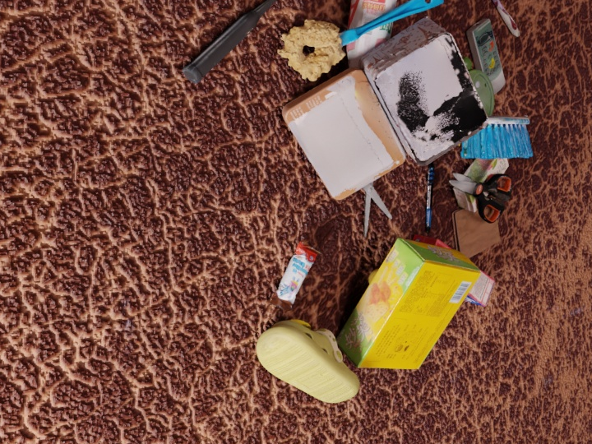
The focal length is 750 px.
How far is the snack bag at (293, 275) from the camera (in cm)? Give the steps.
Edges: (310, 246), (282, 307)
True size: about 9.8 cm
Apparent size = sqrt((310 - 282)^2 + (307 - 246)^2) = 67 px
Distance = focal length * true size / apparent size = 750 * 9.8 / 67 = 109.7 cm
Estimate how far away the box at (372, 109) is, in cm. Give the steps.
Edges: (309, 162), (464, 64)
True size: about 26.6 cm
Apparent size = sqrt((464 - 309)^2 + (162 - 64)^2) = 183 px
Distance = focal length * true size / apparent size = 750 * 26.6 / 183 = 109.0 cm
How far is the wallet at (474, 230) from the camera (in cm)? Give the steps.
Edges: (467, 210), (467, 257)
True size: about 8.8 cm
Apparent size = 257 - 210 = 47 px
Distance = focal length * true size / apparent size = 750 * 8.8 / 47 = 140.4 cm
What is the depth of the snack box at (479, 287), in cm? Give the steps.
Edges: (411, 239), (489, 297)
True size: about 17.4 cm
Apparent size = sqrt((489 - 411)^2 + (297 - 239)^2) = 97 px
Distance = focal length * true size / apparent size = 750 * 17.4 / 97 = 134.5 cm
